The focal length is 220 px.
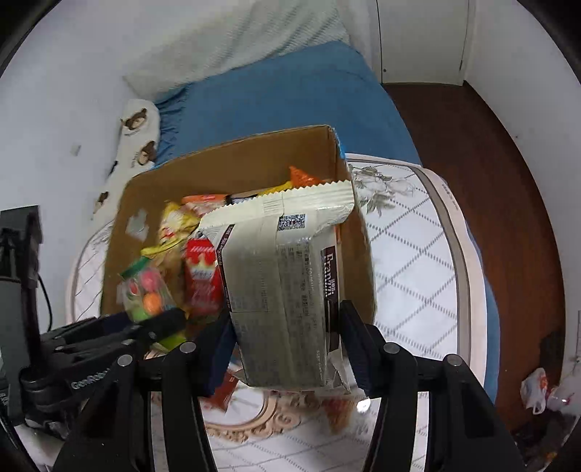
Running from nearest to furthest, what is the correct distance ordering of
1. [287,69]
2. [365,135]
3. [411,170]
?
[411,170]
[365,135]
[287,69]

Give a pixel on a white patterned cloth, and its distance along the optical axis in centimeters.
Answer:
(410, 261), 28.4 centimeters

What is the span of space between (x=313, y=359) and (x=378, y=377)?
4.1 centimetres

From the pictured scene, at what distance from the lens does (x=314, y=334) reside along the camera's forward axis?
97 mm

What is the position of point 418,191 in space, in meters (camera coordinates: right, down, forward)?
(0.218, -0.095, 0.335)

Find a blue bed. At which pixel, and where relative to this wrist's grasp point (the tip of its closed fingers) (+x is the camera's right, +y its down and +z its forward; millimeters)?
[283, 97], offset (-36, -772, 805)

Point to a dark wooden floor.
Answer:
(490, 181)

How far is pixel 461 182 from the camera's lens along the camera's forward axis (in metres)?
0.999

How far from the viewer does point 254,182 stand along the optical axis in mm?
347

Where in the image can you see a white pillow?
(236, 39)

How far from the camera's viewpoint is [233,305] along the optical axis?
0.099 meters

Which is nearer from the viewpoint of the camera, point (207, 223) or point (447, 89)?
point (207, 223)

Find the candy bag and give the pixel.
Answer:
(143,290)

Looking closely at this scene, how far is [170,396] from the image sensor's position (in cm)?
5.0

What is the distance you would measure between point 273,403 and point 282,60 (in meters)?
1.606

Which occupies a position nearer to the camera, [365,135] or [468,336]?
[468,336]

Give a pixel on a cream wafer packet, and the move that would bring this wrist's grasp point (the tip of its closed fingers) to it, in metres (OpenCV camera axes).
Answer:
(283,283), offset (-0.004, -0.021, -0.036)

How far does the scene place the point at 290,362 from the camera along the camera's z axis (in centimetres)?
10.2

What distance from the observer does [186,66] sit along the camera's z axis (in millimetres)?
1030

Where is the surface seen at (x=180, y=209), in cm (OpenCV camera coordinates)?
(-18.5, -6.4, 34.2)

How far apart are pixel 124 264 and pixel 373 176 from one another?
44.3 cm

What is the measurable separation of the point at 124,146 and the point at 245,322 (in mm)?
1493

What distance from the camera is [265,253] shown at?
9.2 cm
